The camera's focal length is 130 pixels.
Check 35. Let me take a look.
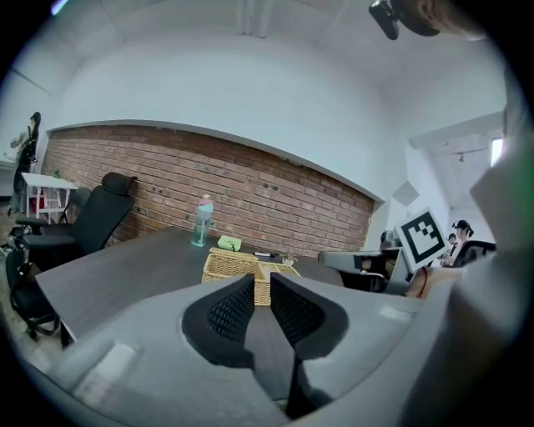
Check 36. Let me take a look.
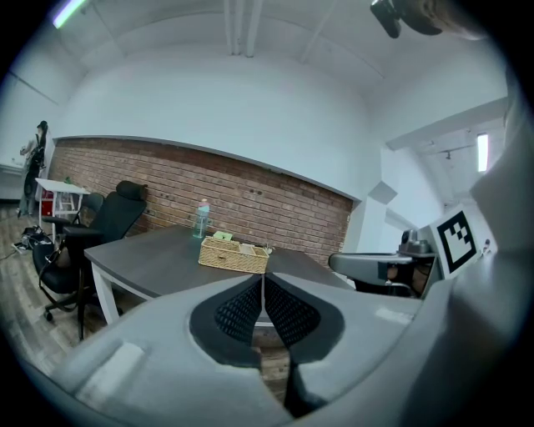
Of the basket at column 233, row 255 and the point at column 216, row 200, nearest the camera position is the basket at column 233, row 255.
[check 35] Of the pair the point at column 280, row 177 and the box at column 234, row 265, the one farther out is the point at column 280, row 177.
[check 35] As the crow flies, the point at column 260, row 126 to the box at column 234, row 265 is 0.806 metres.
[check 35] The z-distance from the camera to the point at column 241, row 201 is 0.864 metres.
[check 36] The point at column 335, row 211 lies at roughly 1.279 metres from the camera.
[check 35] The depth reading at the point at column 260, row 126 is 0.722 metres.
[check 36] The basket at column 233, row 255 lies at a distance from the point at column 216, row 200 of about 0.668 metres.
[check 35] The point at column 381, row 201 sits 1.004 metres from the camera.
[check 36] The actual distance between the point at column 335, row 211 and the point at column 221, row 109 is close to 1.513 metres.
